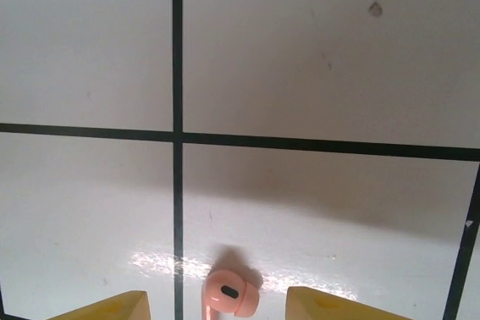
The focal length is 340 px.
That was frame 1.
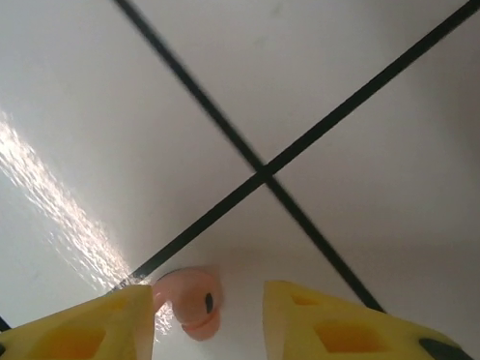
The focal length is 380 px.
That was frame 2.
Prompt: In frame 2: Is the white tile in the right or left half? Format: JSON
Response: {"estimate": "left"}

